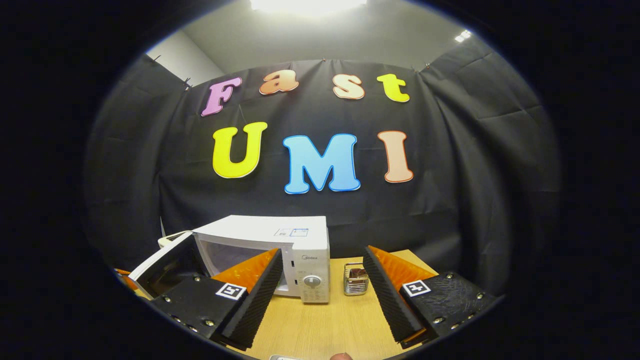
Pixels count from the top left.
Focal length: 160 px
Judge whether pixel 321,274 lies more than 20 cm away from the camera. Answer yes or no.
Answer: Yes
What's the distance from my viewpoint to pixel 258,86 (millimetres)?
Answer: It's about 754 mm away.
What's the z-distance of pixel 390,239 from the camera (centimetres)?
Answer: Roughly 69.6 cm.
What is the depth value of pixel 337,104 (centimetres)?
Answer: Depth: 75.6 cm.
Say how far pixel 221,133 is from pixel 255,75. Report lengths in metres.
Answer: It's about 0.505 m.
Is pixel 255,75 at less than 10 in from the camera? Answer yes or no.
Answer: No
